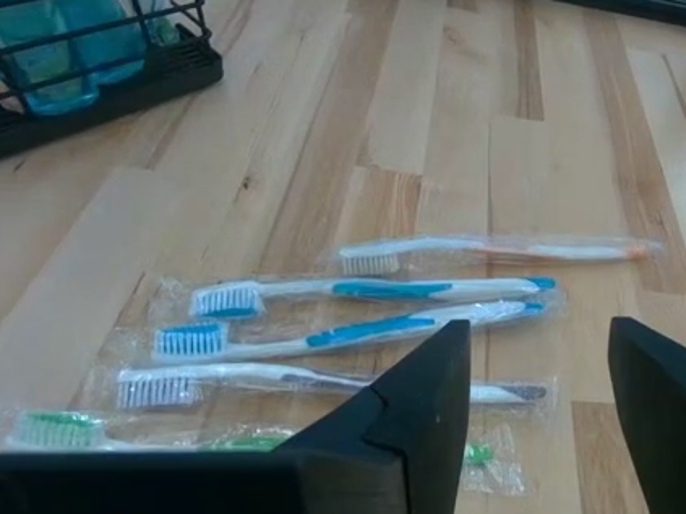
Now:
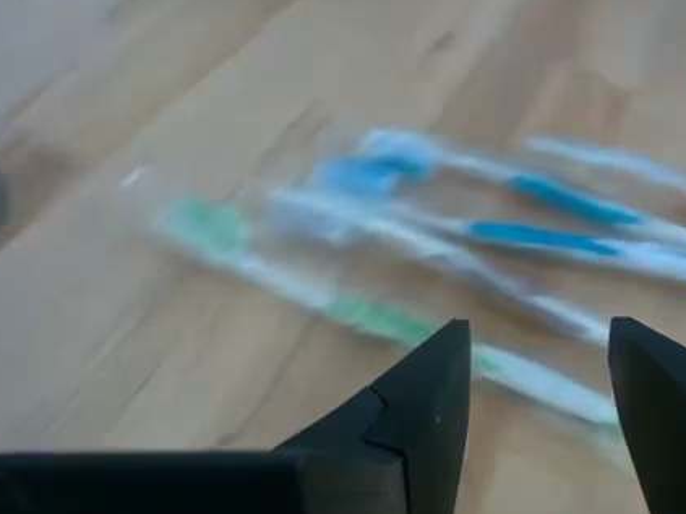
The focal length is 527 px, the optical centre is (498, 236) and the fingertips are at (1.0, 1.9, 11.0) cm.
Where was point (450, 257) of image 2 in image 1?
[295, 374]
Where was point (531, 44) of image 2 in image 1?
[325, 161]
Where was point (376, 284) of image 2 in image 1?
[235, 420]
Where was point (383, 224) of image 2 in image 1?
[228, 368]
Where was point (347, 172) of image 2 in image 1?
[183, 334]
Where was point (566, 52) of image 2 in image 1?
[358, 157]
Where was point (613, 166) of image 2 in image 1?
[419, 246]
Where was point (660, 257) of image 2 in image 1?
[471, 310]
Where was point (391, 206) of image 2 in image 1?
[231, 350]
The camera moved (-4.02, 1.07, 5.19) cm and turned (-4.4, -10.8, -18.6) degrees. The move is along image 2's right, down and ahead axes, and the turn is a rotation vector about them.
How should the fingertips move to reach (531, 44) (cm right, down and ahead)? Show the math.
Same point in image 1: (325, 161)
Lens distortion: small
With the camera's turn undone = (325, 161) rotated by (4.4, 10.8, 18.6) degrees = (464, 89)
Parallax in x = 464 - 531 = -67 px
Pixels from centre = 464 - 498 = -34 px
Depth = (focal length · move right - pixels from centre · move ahead) / parallax = (527 · (-4.02) - (-34) · 5.19) / (-67) = (-2118.54 - (-176.46)) / (-67) = -1942.08 / (-67) = 29.0 cm
Right of the camera = (x - centre x) · depth / focal length = (531 - 498) · 29.0 / 527 = 1.8 cm
Down from the camera = (y - centre y) · depth / focal length = (44 - 236) · 29.0 / 527 = -10.6 cm
From the fingertips = (right, down, depth) - fingertips = (1.8, -10.6, 29.0) - (1.0, 1.9, 11.0) = (0.8, -12.5, 18.0) cm
Between the fingers? no
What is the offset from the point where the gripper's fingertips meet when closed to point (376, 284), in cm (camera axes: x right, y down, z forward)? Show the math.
Same point in image 1: (235, 420)
Lens distortion: small
With the camera's turn undone = (235, 420) rotated by (4.4, 10.8, 18.6) degrees = (318, 295)
Parallax in x = 318 - 376 = -58 px
Pixels from centre = 318 - 498 = -180 px
Depth = (focal length · move right - pixels from centre · move ahead) / parallax = (527 · (-4.02) - (-180) · 5.19) / (-58) = (-2118.54 - (-934.2)) / (-58) = -1184.34 / (-58) = 20.4 cm
Right of the camera = (x - centre x) · depth / focal length = (376 - 498) · 20.4 / 527 = -4.7 cm
Down from the camera = (y - centre y) · depth / focal length = (284 - 236) · 20.4 / 527 = 1.9 cm
From the fingertips = (right, down, depth) - fingertips = (-4.7, 1.9, 20.4) - (1.0, 1.9, 11.0) = (-5.7, 0.0, 9.4) cm
Between the fingers? no
